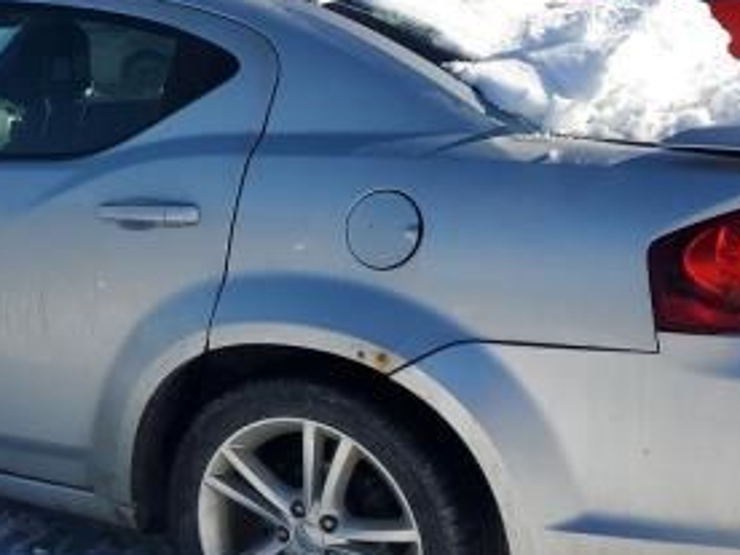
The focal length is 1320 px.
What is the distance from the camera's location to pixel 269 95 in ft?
9.50

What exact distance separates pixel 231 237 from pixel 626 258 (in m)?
0.83

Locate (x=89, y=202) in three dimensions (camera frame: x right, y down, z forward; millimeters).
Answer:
(-646, -174, 2997)

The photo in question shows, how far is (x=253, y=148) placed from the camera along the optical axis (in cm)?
286

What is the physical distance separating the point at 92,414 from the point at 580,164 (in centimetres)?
127

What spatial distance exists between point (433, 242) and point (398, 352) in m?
0.23

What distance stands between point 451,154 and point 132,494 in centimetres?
113

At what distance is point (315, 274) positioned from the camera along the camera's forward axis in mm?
2739

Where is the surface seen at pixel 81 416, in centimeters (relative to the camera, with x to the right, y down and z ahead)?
(-69, 33, 308)

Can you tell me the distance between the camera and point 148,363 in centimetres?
295

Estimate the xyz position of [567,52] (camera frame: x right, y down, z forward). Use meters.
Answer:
(0.42, -0.49, 2.97)

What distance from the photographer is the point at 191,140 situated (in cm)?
294

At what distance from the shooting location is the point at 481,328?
261 centimetres

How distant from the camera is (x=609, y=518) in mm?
2605

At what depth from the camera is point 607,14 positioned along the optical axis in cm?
336

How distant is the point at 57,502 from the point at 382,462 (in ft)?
3.12

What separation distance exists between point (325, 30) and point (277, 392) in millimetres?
806

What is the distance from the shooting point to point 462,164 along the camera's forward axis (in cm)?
267
